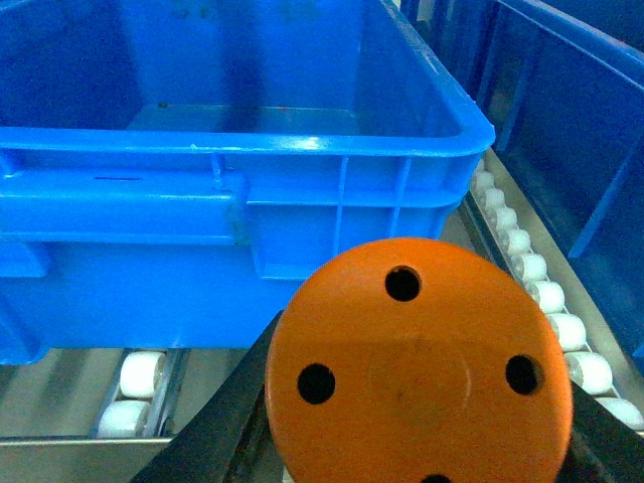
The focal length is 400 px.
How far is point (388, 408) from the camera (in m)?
0.062
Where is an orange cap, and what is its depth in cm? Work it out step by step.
Position in the image: (419, 367)
Edges: (267, 360), (565, 360)
Size in the image = 565 - 267 = 298 px
Actual size ≈ 4.8 cm
Distance = focal length · actual size / size in the image = 400 · 4.8 / 298 = 6.4 cm
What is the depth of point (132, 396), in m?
0.264
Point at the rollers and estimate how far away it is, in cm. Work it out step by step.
Position in the image: (141, 387)
Edges: (121, 372), (159, 375)
Size in the image = √((159 - 121)² + (375 - 372)²) = 38 px
Actual size ≈ 2.5 cm
Distance = focal length · actual size / size in the image = 400 · 2.5 / 38 = 26.3 cm
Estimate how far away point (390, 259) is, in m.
0.067
